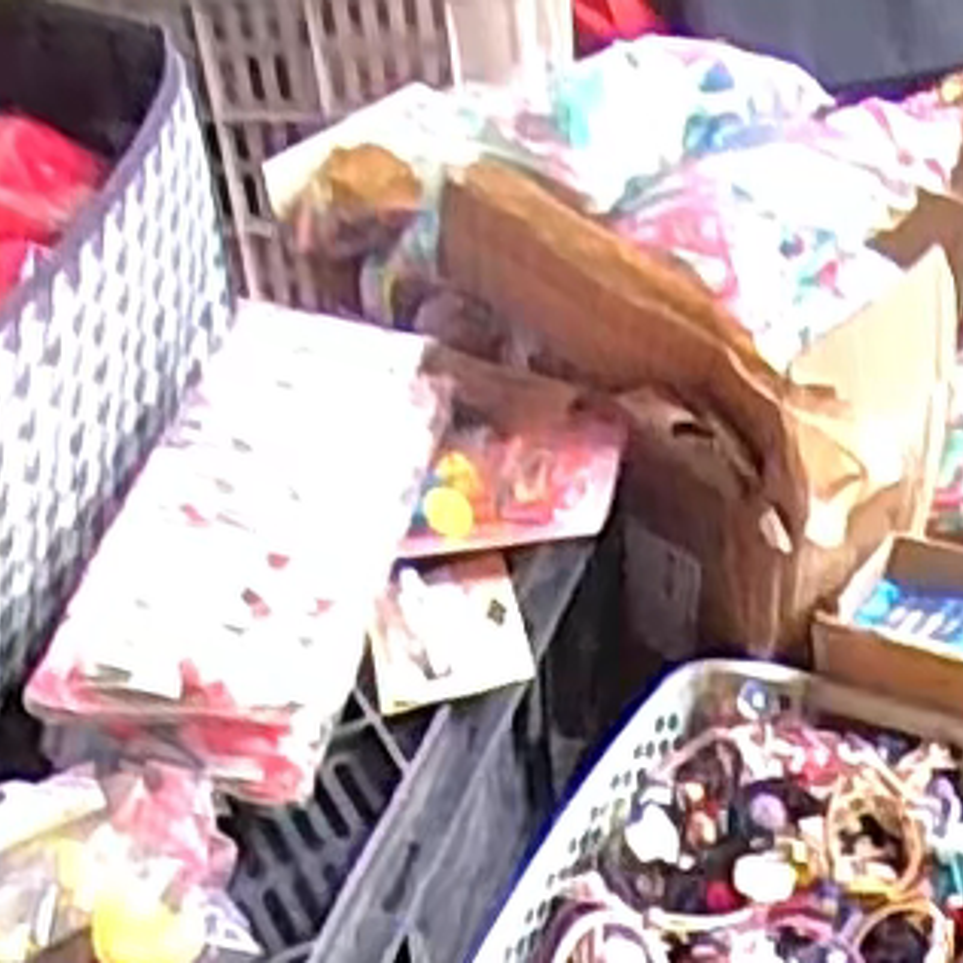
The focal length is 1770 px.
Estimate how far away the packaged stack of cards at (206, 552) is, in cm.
69.3
